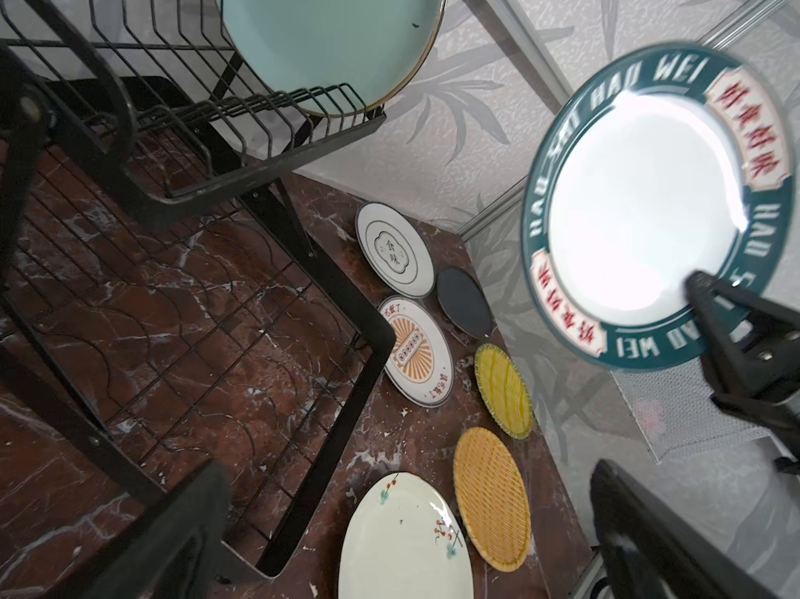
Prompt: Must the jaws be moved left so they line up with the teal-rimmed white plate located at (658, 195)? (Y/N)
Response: N.

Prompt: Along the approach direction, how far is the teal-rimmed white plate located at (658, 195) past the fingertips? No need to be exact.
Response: Around 19 centimeters.

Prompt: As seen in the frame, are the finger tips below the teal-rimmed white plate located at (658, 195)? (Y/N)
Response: Y.

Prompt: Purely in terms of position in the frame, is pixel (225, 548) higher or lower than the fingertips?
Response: Lower.

